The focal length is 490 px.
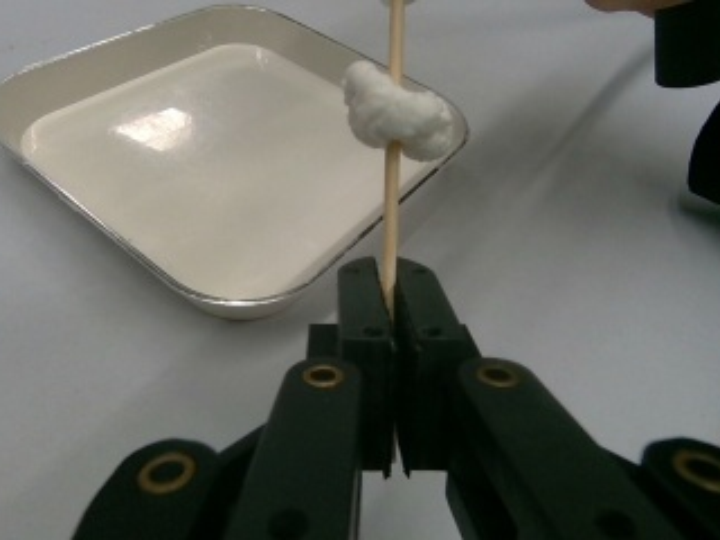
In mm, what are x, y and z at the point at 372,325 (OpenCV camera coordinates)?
(2, 9, 83)

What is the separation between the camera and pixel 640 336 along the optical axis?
17.7 centimetres

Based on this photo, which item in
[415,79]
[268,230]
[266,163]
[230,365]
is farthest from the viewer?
[415,79]

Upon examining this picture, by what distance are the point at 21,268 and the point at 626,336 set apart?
0.20 m

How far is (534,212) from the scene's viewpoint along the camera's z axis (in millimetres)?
211

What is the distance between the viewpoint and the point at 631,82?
30.5 cm

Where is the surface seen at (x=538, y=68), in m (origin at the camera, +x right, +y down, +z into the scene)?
(0.107, -0.121, 0.298)

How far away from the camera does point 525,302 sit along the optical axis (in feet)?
0.58

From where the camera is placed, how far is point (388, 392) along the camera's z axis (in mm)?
80

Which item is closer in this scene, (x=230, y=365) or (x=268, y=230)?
(x=230, y=365)

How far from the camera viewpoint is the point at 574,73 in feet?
0.99

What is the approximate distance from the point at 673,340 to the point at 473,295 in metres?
0.07

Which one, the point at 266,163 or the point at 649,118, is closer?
the point at 266,163

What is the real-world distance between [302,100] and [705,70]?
0.517 feet

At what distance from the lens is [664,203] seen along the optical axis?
0.23m

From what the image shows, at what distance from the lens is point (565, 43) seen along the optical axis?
1.075ft

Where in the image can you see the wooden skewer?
(392, 192)

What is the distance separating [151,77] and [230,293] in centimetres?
13.1
